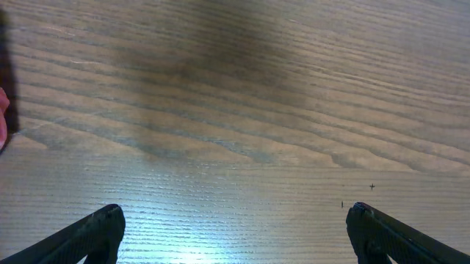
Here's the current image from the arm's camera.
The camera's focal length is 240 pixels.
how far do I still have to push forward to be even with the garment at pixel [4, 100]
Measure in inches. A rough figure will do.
3 in or so.
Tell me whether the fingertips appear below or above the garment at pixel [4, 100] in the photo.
The fingertips appear below the garment at pixel [4, 100] in the photo.
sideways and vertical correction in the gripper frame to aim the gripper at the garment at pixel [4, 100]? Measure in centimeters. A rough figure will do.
To center the garment at pixel [4, 100] on the tool axis, the gripper moves 16 cm left and 2 cm up.
